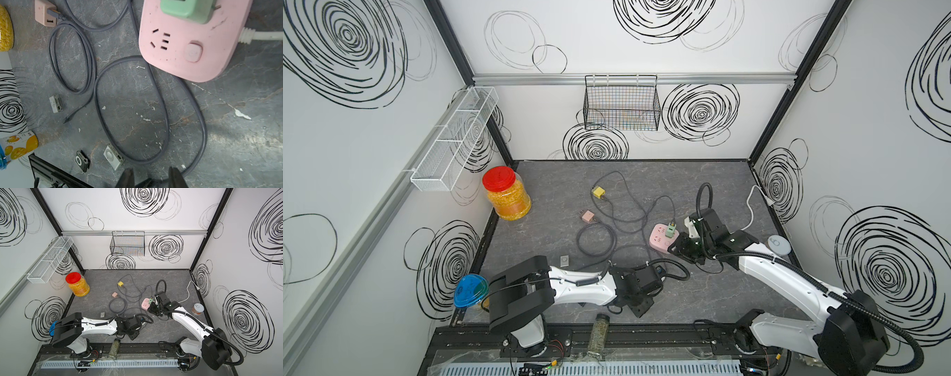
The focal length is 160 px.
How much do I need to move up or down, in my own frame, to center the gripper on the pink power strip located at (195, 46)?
5.7 cm up

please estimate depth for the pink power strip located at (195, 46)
13.9 cm

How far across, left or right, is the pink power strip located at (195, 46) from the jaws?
3.8 cm right

